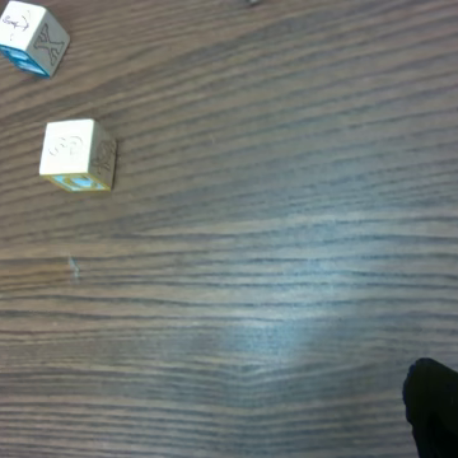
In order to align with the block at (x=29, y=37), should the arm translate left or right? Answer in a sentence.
To center on the block at (x=29, y=37), the arm must translate left.
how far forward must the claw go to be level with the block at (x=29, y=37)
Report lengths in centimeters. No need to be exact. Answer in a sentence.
Ignoring sideways offset, the block at (x=29, y=37) is ahead of the fingertips along the approach axis by 20 cm.
